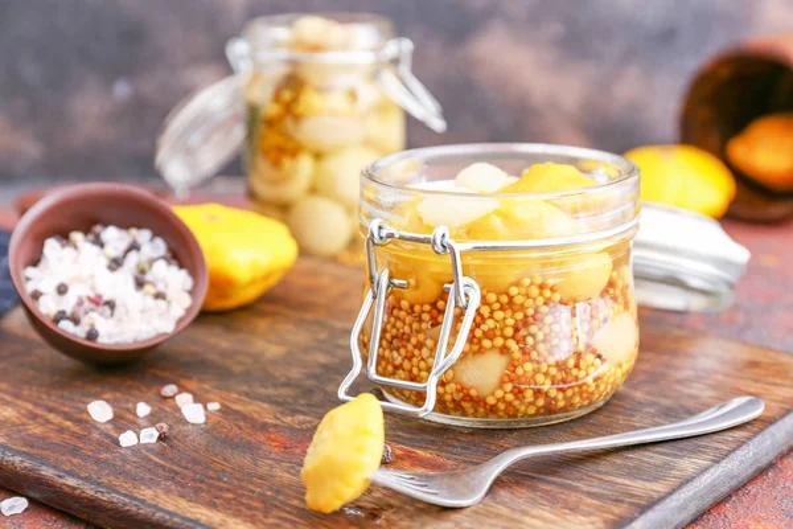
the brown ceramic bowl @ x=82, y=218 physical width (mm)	75
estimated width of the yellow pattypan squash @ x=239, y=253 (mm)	46
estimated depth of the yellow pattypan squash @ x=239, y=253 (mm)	622
